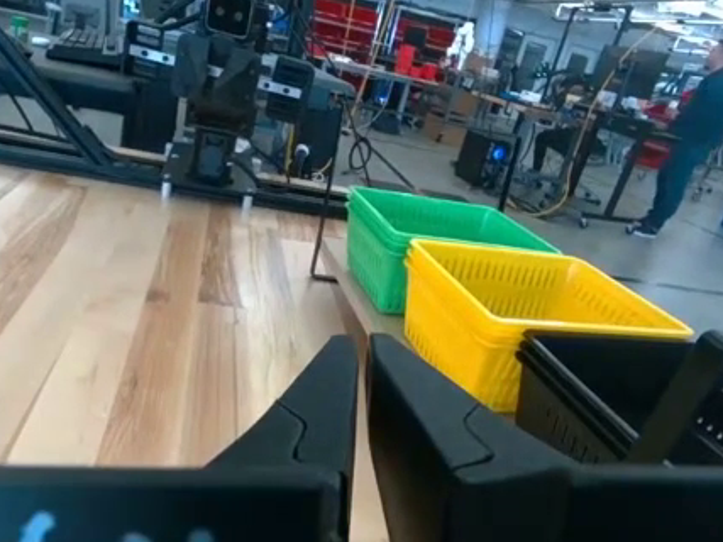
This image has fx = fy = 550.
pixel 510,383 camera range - 349 mm
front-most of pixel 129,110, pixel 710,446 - pixel 710,446
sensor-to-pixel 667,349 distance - 342 mm
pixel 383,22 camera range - 4206 mm
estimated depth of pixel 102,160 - 686 mm
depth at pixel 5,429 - 287 mm
